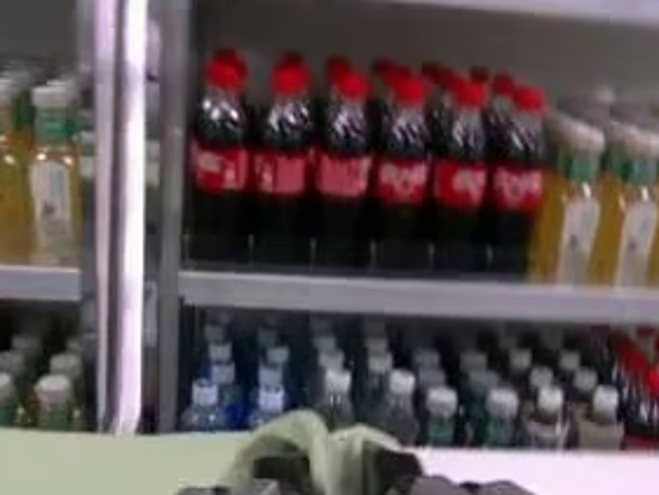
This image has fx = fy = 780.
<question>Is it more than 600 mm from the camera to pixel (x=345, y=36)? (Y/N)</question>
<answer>Y</answer>
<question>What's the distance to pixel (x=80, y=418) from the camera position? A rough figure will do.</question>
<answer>~929 mm</answer>
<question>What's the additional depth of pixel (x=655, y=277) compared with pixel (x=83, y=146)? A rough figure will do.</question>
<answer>~166 mm</answer>
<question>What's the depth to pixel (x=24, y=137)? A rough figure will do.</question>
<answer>~890 mm</answer>
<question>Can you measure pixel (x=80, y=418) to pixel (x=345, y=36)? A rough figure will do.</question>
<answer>~665 mm</answer>
